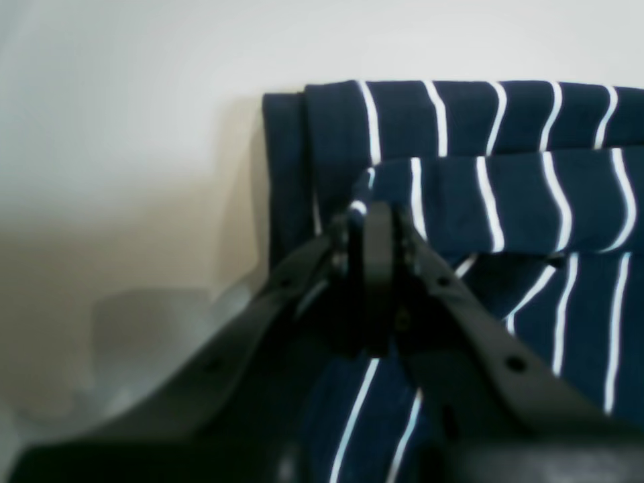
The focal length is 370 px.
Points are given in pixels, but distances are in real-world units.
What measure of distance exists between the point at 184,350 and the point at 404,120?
0.444 ft

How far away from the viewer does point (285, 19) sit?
0.15 meters

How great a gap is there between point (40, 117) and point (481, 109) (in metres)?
0.18

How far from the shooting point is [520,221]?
132mm

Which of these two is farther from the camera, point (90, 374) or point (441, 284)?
point (90, 374)

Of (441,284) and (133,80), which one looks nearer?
(441,284)

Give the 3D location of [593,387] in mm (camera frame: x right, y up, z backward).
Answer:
(120, -65, -145)

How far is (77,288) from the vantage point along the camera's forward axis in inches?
6.74

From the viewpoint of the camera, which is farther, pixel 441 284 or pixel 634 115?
pixel 634 115

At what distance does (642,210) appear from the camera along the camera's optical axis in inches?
5.09

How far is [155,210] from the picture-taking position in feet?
0.54

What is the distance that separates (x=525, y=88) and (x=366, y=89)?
0.06 metres

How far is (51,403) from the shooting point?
0.18 meters

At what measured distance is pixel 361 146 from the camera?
0.14 m

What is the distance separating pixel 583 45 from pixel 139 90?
189 millimetres

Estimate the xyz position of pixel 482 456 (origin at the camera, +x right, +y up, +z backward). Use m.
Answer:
(0.017, -0.023, -0.037)

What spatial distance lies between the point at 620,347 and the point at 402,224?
4.94 inches

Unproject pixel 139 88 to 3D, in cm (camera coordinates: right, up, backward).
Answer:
(-7.5, 6.3, -16.2)

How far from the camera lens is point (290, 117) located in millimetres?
142

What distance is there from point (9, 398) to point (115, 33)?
16.6 cm

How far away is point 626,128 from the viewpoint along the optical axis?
137mm
